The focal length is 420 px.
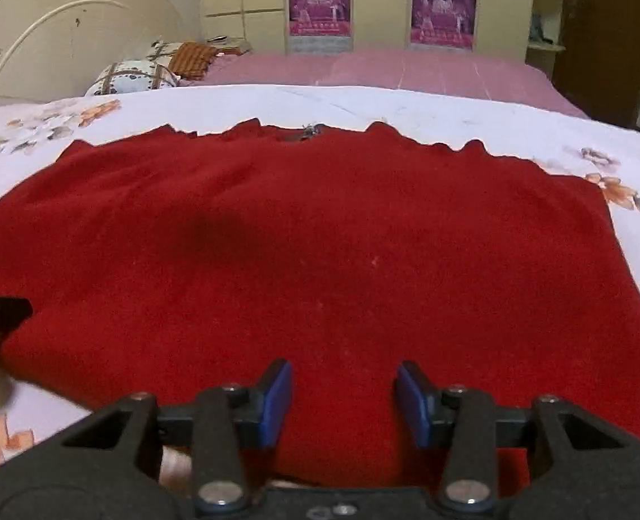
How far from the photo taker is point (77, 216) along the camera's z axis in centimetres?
22.5

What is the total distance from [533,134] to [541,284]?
0.279 metres

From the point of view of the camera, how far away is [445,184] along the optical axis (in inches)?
9.58

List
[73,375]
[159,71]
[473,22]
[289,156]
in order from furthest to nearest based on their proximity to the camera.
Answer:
[473,22] → [159,71] → [289,156] → [73,375]

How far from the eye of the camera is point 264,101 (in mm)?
455

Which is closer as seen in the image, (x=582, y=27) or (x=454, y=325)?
(x=454, y=325)

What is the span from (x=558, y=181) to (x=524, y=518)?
10.31 inches

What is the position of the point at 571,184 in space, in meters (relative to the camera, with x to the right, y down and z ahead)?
(0.176, -0.056, 0.254)

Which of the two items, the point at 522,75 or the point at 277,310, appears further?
the point at 522,75

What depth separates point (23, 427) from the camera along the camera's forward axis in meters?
0.144

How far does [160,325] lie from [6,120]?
669 millimetres

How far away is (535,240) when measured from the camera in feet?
0.628

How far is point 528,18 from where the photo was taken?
2000 millimetres

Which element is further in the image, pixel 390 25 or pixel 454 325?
pixel 390 25

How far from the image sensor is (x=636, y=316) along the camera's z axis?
0.495 ft

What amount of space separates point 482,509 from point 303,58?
2.176 metres

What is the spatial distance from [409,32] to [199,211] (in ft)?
8.256

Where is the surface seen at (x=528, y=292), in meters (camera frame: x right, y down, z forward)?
(0.093, 0.014, 0.171)

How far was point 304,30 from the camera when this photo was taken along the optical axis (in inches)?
92.73

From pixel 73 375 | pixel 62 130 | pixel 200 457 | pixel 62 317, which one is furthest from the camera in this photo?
pixel 62 130

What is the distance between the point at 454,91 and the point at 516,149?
104.0 centimetres

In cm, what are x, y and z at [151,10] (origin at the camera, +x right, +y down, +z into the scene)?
(-90.8, -131.3, 179.0)

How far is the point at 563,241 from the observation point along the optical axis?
19.1cm
